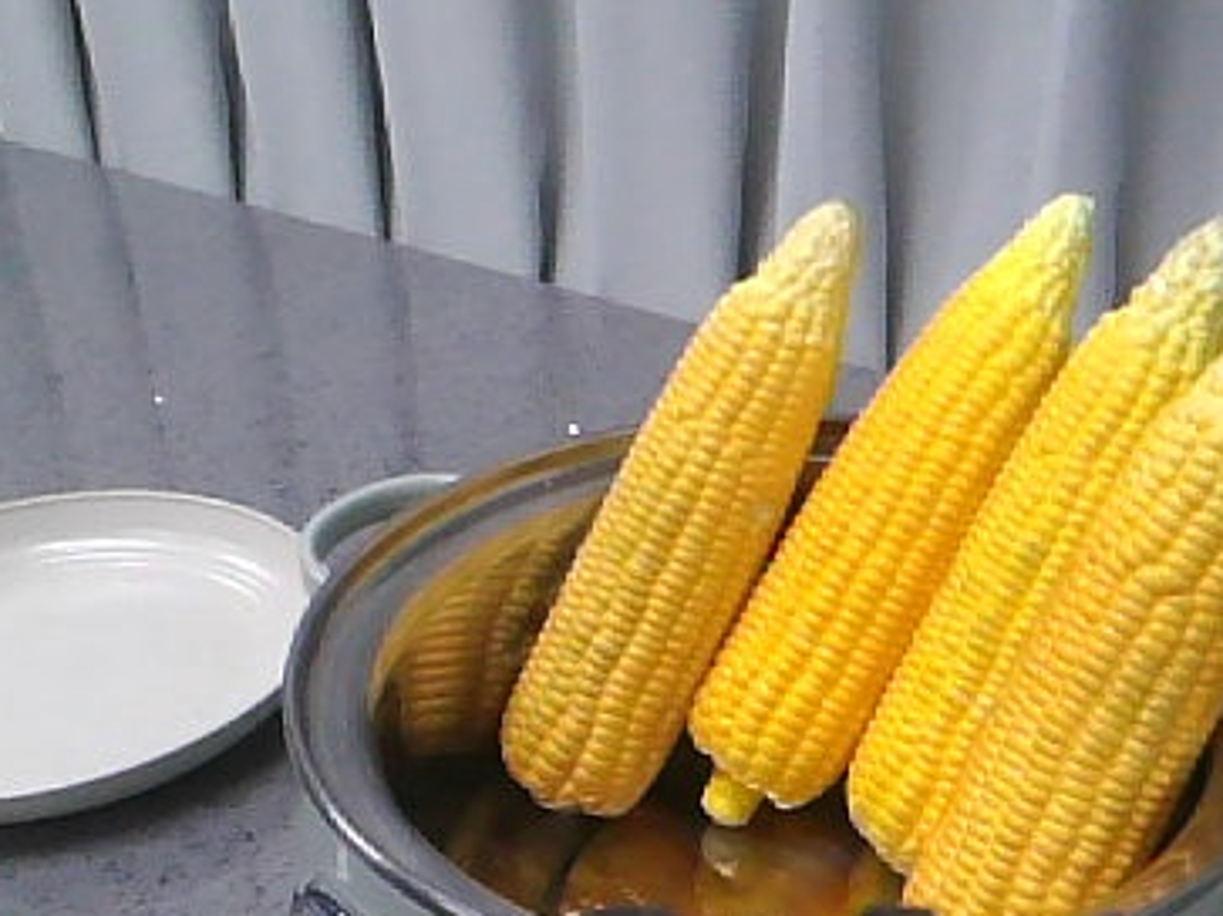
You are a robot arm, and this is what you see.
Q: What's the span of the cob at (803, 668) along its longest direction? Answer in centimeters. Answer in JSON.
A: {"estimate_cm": 19}
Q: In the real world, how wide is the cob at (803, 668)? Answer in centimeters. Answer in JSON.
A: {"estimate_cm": 4}
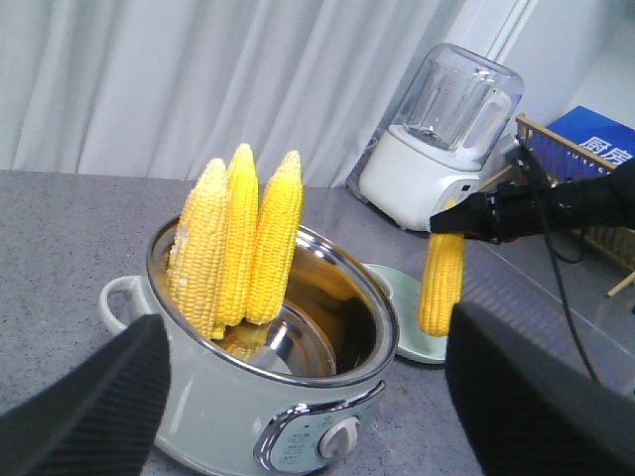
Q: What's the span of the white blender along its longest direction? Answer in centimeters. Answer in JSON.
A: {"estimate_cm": 36}
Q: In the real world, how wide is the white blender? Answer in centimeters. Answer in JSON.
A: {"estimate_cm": 21}
